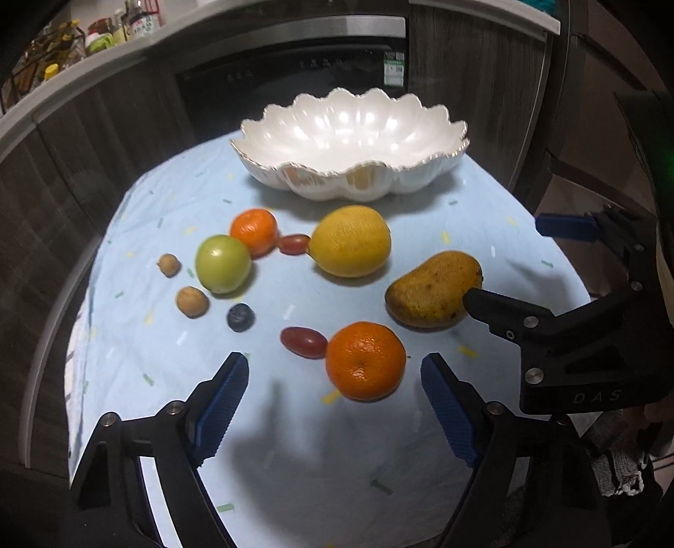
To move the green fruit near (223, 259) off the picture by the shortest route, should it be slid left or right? left
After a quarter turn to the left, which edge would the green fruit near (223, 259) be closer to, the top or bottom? bottom
